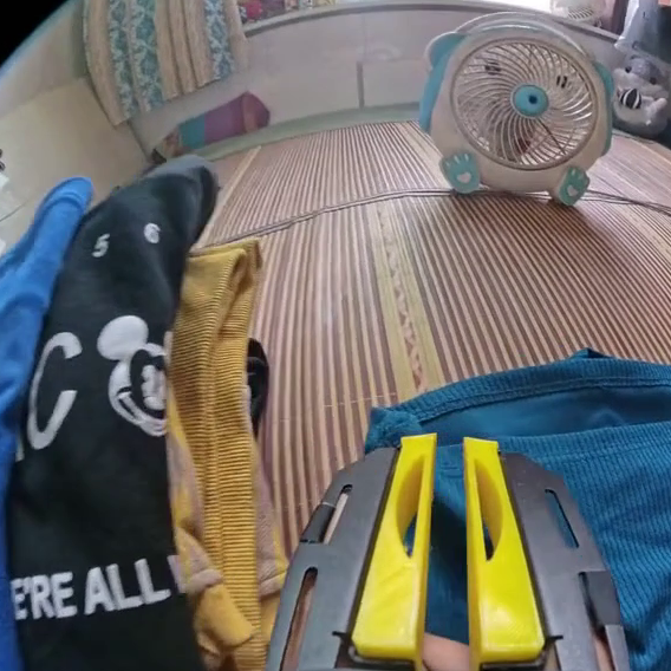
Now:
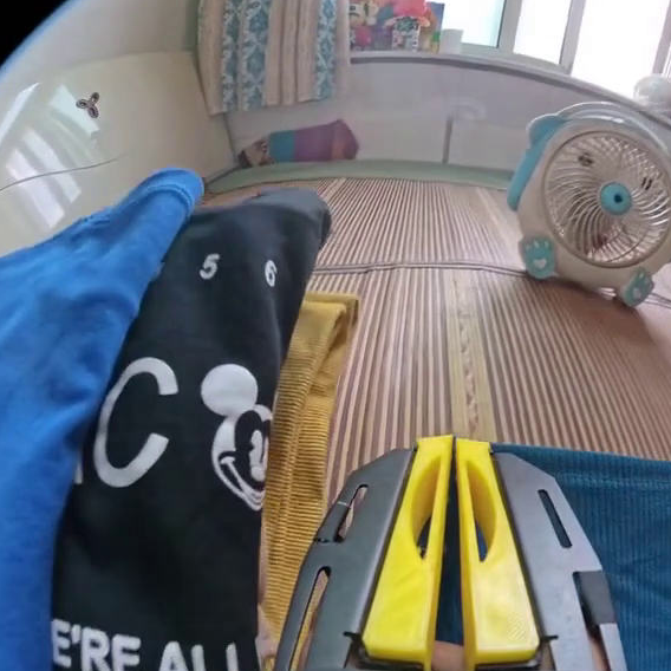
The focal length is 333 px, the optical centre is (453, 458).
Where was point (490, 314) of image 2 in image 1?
[418, 237]
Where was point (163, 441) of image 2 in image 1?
[71, 394]
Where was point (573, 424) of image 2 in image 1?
[519, 331]
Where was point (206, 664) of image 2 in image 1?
[121, 581]
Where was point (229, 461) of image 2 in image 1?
[126, 395]
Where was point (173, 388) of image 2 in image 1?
[77, 350]
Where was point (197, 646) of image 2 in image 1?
[113, 565]
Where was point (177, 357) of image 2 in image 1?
[80, 325]
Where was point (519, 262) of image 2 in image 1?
[444, 182]
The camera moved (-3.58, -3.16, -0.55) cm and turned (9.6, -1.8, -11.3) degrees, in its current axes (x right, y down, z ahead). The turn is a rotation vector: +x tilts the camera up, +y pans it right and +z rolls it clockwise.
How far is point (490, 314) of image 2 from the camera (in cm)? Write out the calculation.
In image 1: (418, 237)
Lens distortion: too large to triangulate
Estimated depth ≈ 46.0 cm
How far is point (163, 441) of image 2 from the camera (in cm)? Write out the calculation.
In image 1: (71, 394)
Lens distortion: too large to triangulate
Estimated depth ≈ 8.4 cm
